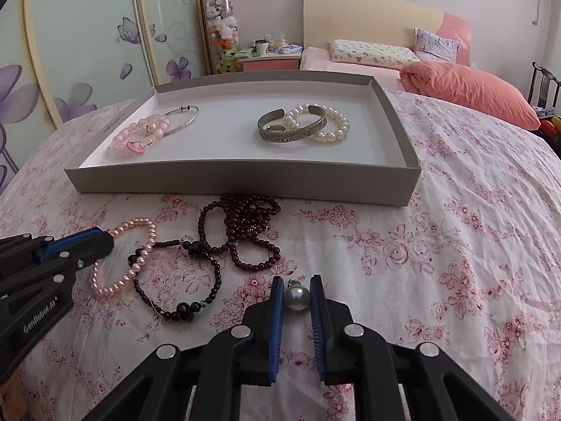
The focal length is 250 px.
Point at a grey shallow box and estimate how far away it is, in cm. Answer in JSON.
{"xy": [340, 168], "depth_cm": 14.2}
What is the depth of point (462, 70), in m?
0.802
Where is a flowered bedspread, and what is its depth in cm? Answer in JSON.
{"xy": [495, 266], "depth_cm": 12.9}
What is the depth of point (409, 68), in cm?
105.1
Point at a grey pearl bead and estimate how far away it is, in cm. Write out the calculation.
Location: (296, 295)
Edge pixels: (297, 282), (297, 311)
Apparent size = 311 - 282 = 29 px
Actual size ≈ 1.5 cm
Depth = focal length × actual size / apparent size = 250 × 1.5 / 29 = 12.9 cm
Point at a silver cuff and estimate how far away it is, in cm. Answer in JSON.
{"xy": [272, 134], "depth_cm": 20.7}
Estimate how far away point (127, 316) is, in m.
0.114
